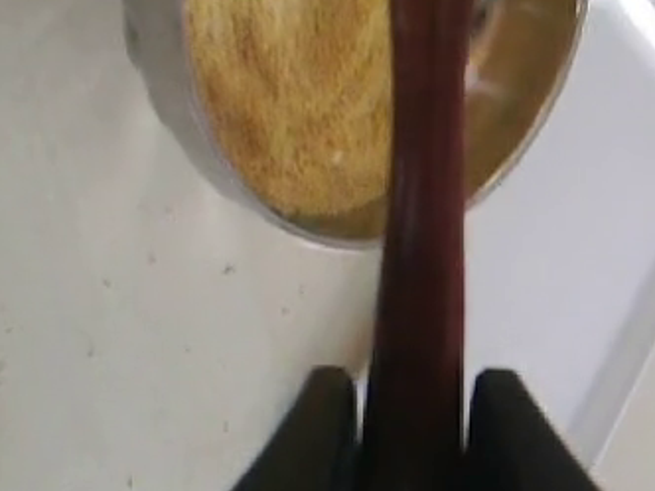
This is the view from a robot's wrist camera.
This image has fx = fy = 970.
more remote of point (521, 129) and point (598, 66): Point (598, 66).
point (164, 450) camera depth: 0.32 meters.
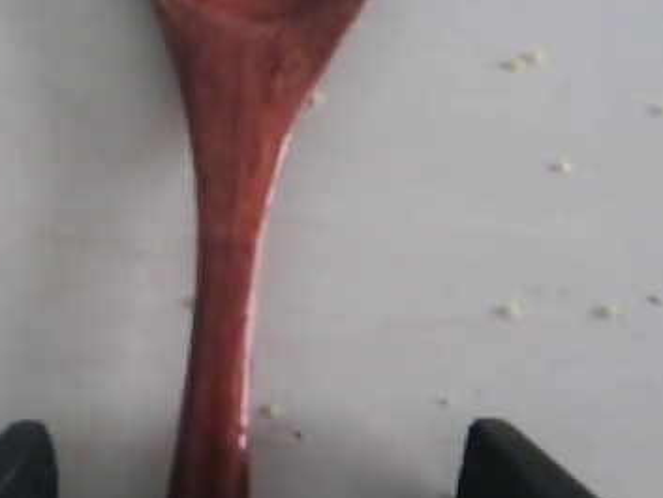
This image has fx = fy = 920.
point (303, 337) camera depth: 0.13 meters.
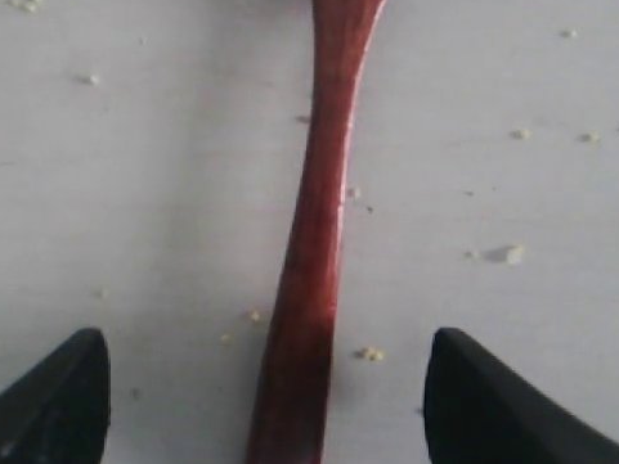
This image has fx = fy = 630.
point (359, 85) camera depth: 0.13 meters.
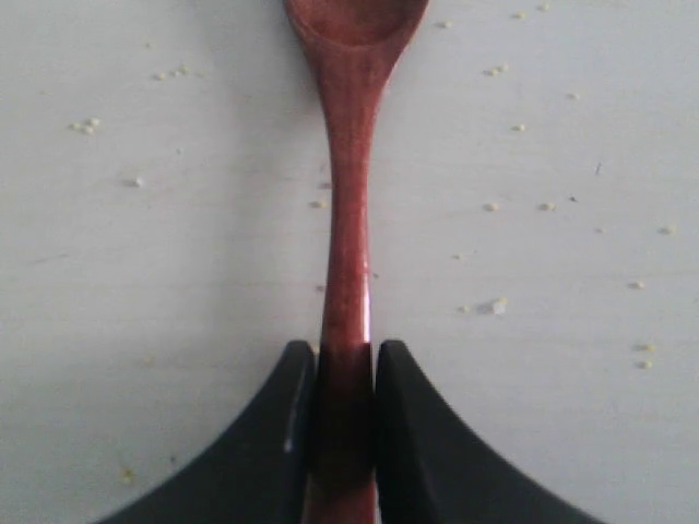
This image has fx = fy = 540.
point (585, 254) camera depth: 0.14 meters.
